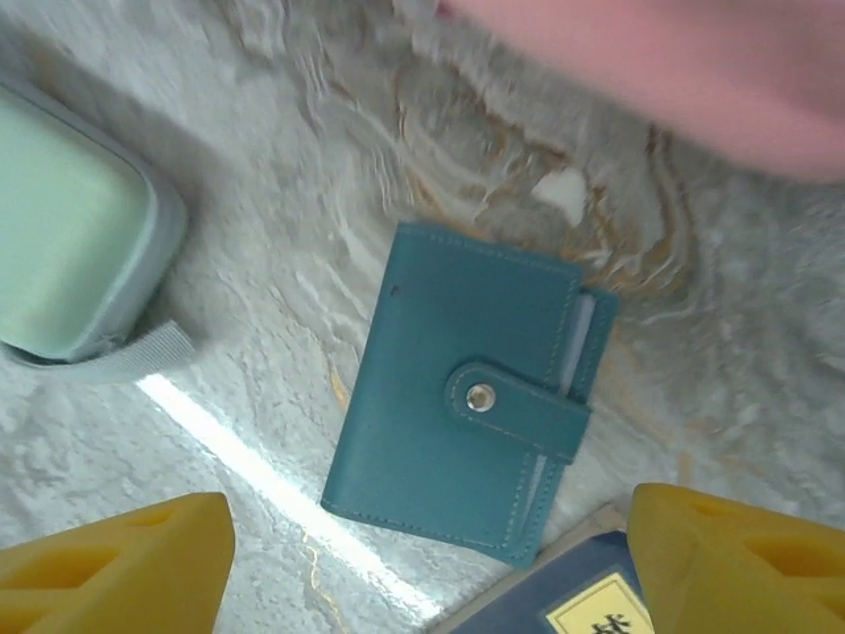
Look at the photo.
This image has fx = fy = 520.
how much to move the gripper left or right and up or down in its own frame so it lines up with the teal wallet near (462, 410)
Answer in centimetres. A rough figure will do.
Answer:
Right: 1 cm; down: 3 cm.
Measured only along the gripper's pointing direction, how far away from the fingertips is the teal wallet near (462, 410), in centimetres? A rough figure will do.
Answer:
About 8 cm.
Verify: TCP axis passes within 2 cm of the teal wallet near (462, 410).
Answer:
No
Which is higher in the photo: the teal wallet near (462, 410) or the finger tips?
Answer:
The teal wallet near (462, 410).
